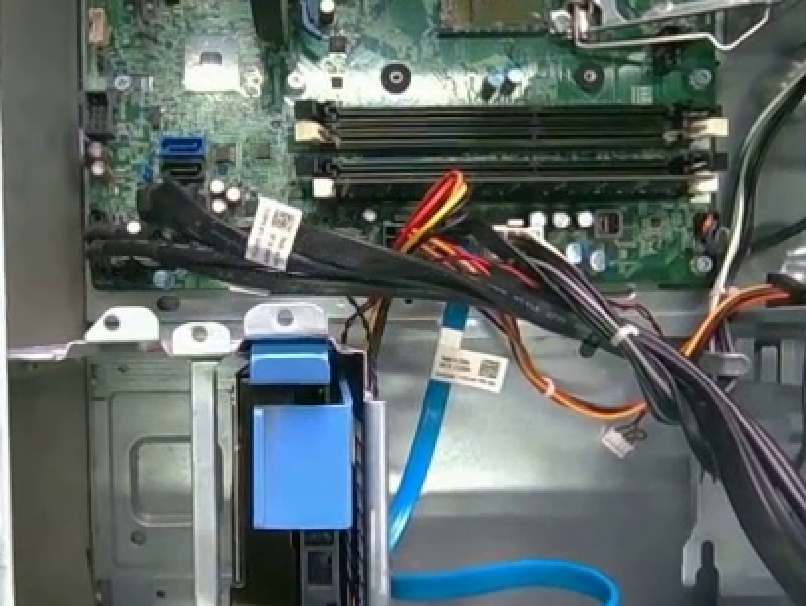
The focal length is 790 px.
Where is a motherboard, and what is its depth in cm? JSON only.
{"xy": [320, 38], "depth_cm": 30.1}
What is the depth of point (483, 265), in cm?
25.4
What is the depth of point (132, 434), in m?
0.317
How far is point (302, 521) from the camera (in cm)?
16.6
